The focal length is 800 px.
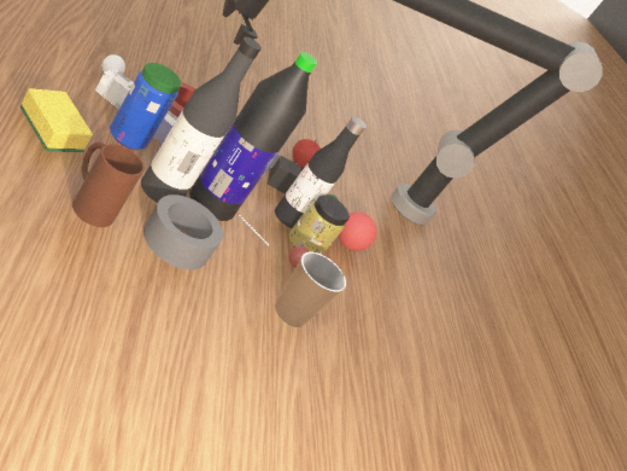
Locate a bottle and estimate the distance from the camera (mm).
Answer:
[199, 128], 1191 mm

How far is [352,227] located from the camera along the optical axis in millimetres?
1460

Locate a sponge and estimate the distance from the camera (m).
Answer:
(56,121), 1.200 m

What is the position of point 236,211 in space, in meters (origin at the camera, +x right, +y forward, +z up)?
(-0.130, 1.350, 0.040)

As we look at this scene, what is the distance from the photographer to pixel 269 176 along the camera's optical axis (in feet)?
4.988

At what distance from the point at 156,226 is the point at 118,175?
0.359 feet

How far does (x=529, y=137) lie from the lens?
2.754 metres

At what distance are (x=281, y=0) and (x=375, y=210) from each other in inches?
38.20

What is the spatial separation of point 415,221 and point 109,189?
815 millimetres

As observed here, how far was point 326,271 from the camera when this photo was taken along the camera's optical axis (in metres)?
1.248

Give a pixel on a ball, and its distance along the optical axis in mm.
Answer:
(358, 232), 1458 mm

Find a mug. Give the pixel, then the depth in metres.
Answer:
(106, 184), 1.096 metres

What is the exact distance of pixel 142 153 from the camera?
134.5cm

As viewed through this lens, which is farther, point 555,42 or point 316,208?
point 555,42

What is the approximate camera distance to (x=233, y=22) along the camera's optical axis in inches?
79.54

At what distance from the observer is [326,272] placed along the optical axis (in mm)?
1248

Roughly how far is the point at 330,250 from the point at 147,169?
380mm

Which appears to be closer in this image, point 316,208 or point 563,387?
point 316,208

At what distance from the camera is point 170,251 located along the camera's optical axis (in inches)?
45.77

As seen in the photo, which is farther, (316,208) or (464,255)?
(464,255)

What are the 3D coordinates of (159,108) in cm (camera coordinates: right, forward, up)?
(-25.3, 128.9, 20.9)
